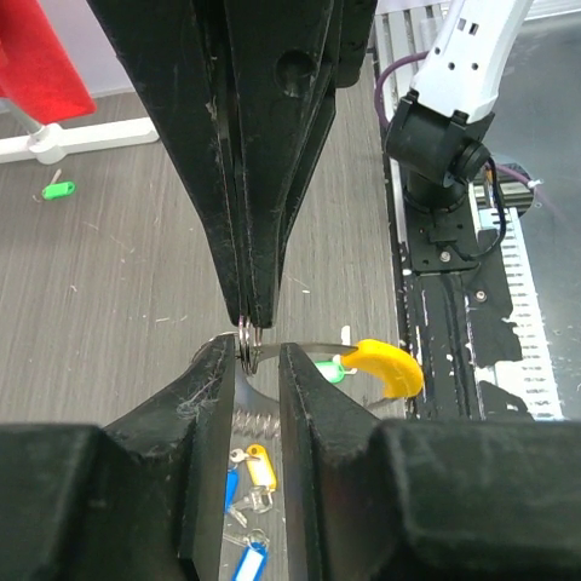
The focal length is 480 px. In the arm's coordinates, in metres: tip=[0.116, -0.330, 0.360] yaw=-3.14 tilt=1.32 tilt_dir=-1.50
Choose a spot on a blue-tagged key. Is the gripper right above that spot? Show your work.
Blue-tagged key: at (252, 563)
Going straight down, the gripper lands at: (254, 346)
Error right in the image ≈ -0.088 m
Error up in the image ≈ -0.093 m
Image right, in the arm's axes = (cos(yaw), sin(yaw)) = (cos(-3.14), sin(-3.14)) = (-1.000, -0.002)
Image up, in the arm's axes = (-sin(yaw), cos(yaw)) = (0.002, -1.000)
Move = error right × image right + error up × image up = -0.088 × (-1.000, -0.002) + (-0.093) × (0.002, -1.000) = (0.088, 0.093) m
Goal = tip + move = (0.116, -0.330) + (0.088, 0.093) = (0.204, -0.237) m
Length of the move = √(0.088² + 0.093²) = 0.128 m
Lined up (within 0.02 m)? 0.128 ≥ 0.02, so no
